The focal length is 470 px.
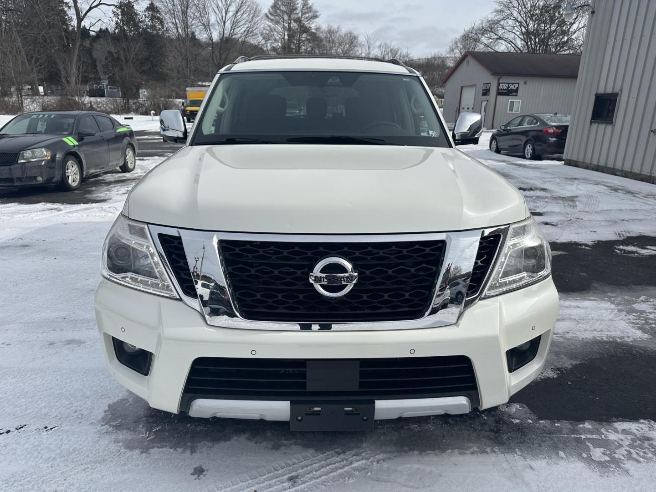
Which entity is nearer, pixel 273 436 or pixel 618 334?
pixel 273 436

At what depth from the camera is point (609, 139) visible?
12.1 m

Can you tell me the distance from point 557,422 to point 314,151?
1975 millimetres

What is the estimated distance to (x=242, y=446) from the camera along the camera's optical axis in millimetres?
2285

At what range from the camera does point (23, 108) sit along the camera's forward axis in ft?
94.9

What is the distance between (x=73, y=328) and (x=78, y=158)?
682 centimetres

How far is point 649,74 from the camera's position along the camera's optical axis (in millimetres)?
10672

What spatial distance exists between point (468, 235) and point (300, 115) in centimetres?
176

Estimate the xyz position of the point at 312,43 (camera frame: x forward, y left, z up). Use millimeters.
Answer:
(60719, 2033, 26132)

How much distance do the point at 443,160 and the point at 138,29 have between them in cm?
6415

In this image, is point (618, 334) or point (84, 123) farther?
point (84, 123)

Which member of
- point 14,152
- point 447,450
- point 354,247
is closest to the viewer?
point 354,247

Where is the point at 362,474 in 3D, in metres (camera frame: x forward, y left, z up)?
(2.13, -0.16, -1.03)

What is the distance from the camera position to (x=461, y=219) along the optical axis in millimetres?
1911

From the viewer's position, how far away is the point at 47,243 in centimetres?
566

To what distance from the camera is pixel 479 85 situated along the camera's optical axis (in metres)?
30.8

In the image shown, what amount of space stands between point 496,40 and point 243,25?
99.9 ft

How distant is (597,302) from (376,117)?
8.50ft

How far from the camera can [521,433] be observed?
2.40m

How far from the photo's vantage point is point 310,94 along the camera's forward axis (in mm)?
3381

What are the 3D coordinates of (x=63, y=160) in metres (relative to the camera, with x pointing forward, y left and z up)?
(8.59, 4.84, 1.56)

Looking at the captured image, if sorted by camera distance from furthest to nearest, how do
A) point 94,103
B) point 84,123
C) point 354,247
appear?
point 94,103
point 84,123
point 354,247

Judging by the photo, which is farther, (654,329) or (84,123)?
(84,123)
